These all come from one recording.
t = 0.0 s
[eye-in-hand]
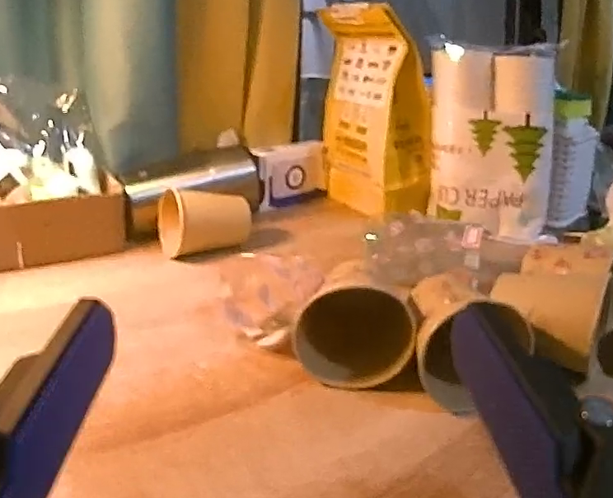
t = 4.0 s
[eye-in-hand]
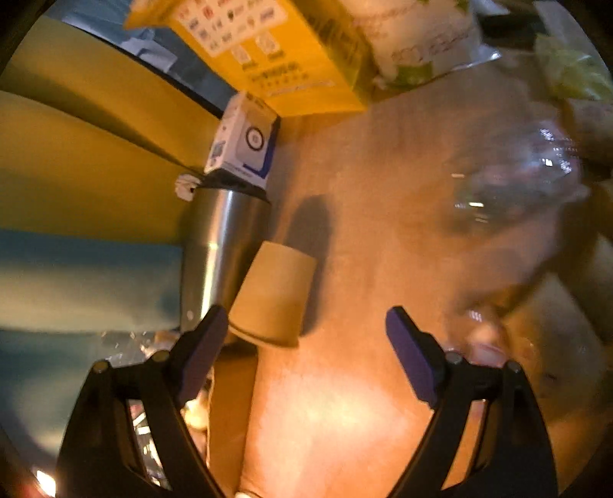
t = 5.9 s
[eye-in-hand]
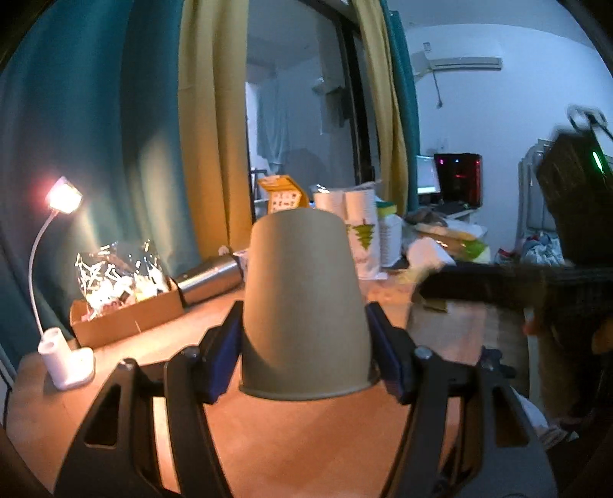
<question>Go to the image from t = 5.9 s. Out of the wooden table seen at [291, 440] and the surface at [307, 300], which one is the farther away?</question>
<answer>When the wooden table seen at [291, 440] and the surface at [307, 300] are compared by camera distance, the farther is the wooden table seen at [291, 440].</answer>
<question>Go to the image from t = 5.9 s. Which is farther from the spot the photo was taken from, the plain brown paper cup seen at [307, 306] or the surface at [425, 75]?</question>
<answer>Of the plain brown paper cup seen at [307, 306] and the surface at [425, 75], the one farther from the camera is the surface at [425, 75].</answer>
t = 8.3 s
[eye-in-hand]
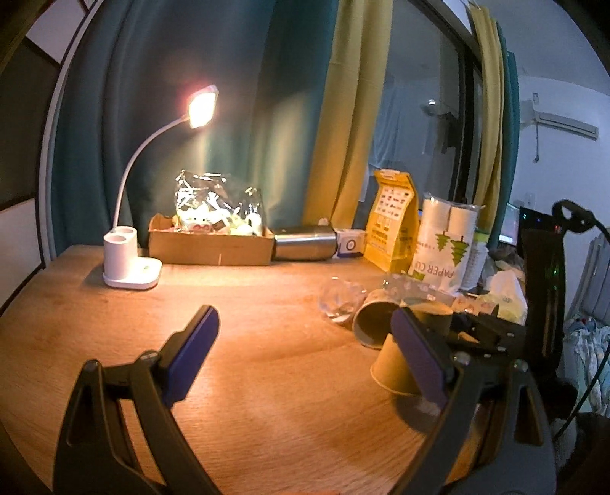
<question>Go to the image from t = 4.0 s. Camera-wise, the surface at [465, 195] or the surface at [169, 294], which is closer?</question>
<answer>From the camera's viewpoint, the closer of the surface at [465, 195] and the surface at [169, 294] is the surface at [465, 195].</answer>
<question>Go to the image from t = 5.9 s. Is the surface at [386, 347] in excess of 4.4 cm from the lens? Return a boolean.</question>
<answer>true</answer>
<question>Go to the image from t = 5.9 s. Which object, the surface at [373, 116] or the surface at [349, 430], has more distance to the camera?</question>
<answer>From the camera's viewpoint, the farther of the surface at [373, 116] and the surface at [349, 430] is the surface at [373, 116].</answer>
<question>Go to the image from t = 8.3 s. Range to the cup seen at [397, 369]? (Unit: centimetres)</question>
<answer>The z-distance from the camera to the cup seen at [397, 369] is 17.3 cm.</answer>
